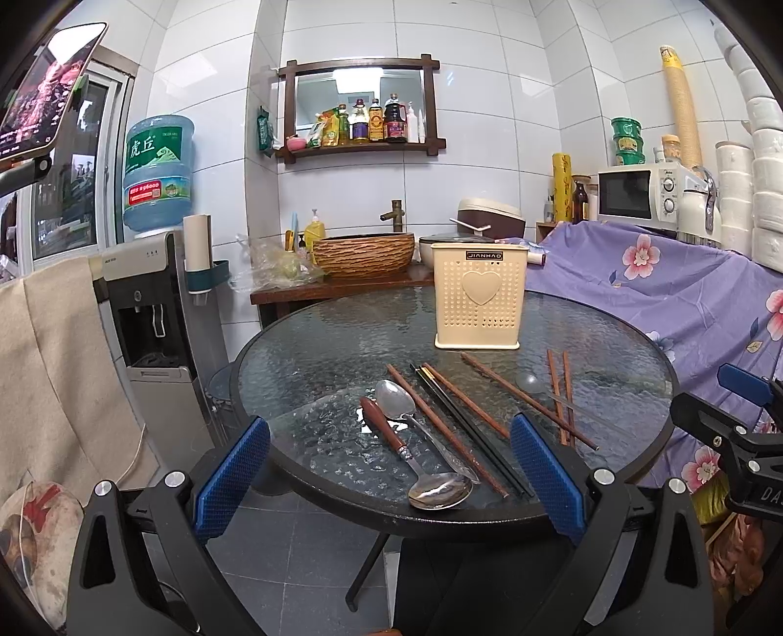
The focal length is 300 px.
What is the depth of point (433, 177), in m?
1.29
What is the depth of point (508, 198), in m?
1.34
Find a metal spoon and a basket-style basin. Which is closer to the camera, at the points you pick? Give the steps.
Metal spoon: pixel (441, 491), depth ≈ 18.7 cm
Basket-style basin: pixel (360, 255), depth ≈ 96.6 cm
Comparison: 18.7 < 96.6
Answer: metal spoon
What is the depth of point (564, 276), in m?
0.87
